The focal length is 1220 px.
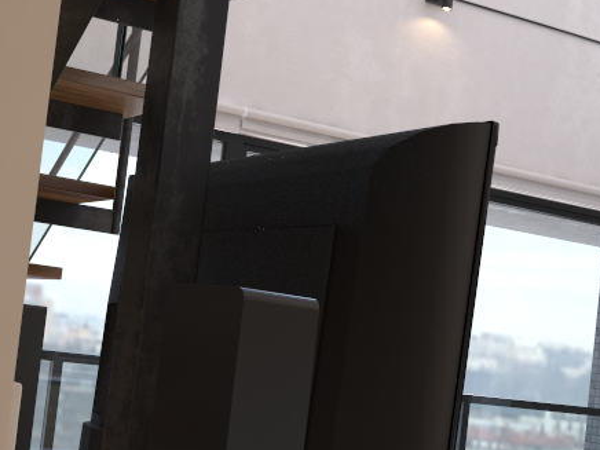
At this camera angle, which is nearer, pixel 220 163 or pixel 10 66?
pixel 10 66

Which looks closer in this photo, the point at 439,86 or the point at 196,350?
the point at 196,350

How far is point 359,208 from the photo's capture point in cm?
187

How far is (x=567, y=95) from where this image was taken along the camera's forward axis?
6.17 m

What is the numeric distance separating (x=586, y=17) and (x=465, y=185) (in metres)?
4.74

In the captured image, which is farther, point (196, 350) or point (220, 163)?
point (220, 163)

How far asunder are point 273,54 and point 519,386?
82.6 inches

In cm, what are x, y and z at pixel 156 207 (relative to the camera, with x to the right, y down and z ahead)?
(-25, -3, 210)

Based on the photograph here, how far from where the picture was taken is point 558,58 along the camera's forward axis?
6.14 m

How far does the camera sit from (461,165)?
1.77 m

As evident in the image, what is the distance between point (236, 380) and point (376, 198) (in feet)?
2.82

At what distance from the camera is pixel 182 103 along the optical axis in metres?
2.14

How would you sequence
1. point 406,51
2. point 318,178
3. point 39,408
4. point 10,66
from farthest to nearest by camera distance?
1. point 406,51
2. point 39,408
3. point 318,178
4. point 10,66

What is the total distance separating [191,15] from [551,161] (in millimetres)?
4192

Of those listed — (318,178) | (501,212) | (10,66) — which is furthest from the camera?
(501,212)

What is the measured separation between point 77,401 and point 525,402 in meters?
2.38

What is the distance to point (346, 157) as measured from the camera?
1.93m

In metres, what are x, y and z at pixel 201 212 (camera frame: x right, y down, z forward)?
(-0.17, -0.02, 2.15)

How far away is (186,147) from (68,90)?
47 centimetres

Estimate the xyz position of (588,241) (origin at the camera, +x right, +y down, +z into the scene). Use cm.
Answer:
(146, 9, 634)

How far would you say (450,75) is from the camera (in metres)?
5.77

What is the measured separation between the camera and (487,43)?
232 inches

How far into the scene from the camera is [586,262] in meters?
6.33
